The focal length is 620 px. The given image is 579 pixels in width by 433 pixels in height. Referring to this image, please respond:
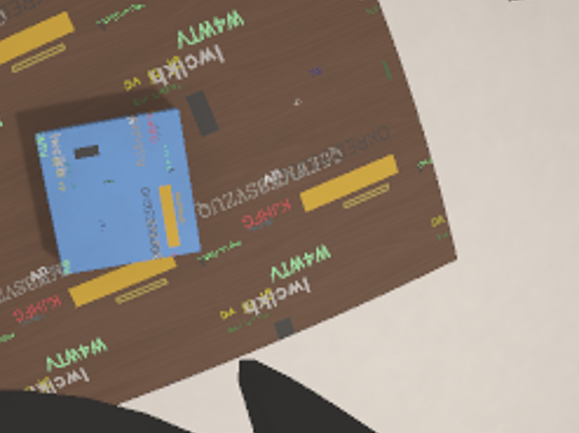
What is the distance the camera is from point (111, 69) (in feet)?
1.419

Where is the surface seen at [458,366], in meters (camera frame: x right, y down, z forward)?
(0.474, 0.394, 1.630)

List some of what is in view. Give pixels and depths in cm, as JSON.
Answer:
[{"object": "box", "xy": [118, 190], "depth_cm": 42.8}]

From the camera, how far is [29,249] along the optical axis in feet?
1.450

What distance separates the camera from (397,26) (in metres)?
1.389

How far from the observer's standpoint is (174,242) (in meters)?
0.447

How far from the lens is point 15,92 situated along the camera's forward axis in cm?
41.6

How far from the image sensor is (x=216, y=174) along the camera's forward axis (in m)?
0.470

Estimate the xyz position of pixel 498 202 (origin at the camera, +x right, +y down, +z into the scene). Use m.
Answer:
(0.545, -0.038, 1.556)

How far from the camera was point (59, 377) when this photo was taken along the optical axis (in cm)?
47.0

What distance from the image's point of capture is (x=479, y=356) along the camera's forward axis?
5.393ft
